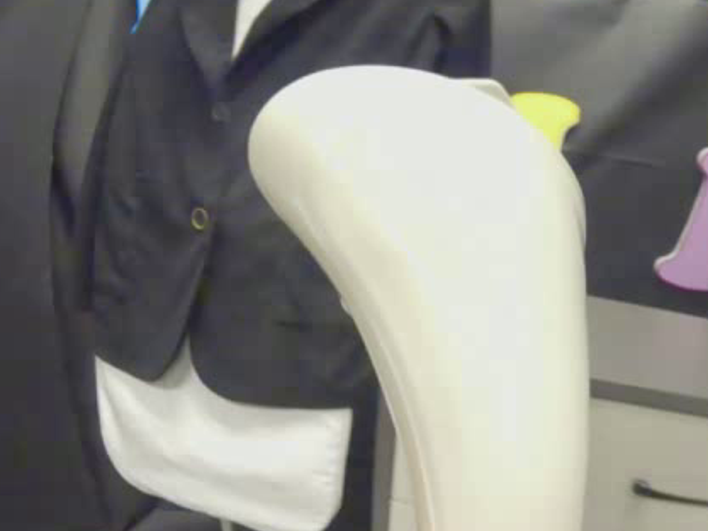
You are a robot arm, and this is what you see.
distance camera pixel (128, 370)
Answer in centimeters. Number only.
58.3

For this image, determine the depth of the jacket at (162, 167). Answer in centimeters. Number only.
55.5

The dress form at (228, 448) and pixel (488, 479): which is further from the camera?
dress form at (228, 448)

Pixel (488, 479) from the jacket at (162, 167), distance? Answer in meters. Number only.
0.538

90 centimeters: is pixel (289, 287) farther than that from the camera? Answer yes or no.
no

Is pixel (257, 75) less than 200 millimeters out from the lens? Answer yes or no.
no

